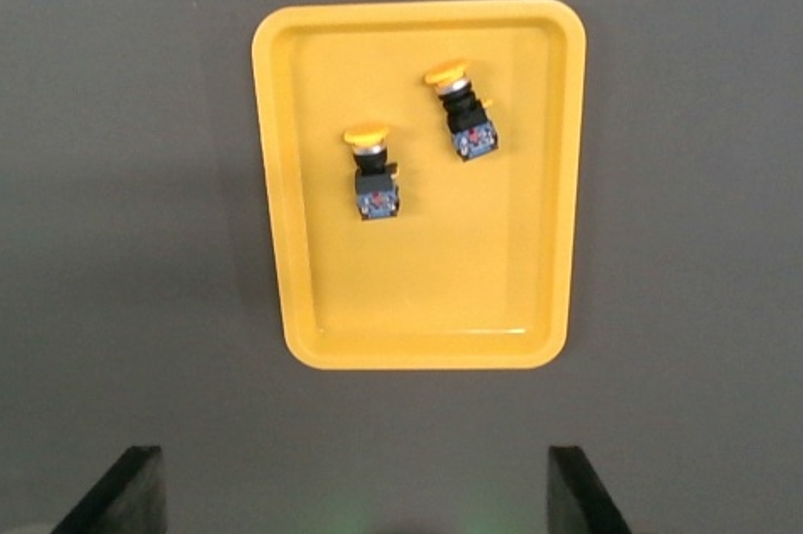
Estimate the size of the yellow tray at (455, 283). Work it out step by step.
True span: about 33.3 cm
Edge pixels: (418, 4), (418, 367)
Apparent span = 367 - 4 = 363 px
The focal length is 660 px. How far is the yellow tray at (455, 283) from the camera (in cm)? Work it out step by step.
Depth = focal length * true span / apparent span = 660 * 33.3 / 363 = 60.5 cm
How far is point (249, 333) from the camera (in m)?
0.662
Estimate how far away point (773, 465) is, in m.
0.684
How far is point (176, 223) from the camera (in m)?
0.622
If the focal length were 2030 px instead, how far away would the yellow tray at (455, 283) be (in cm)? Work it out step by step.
Depth = focal length * true span / apparent span = 2030 * 33.3 / 363 = 186.2 cm
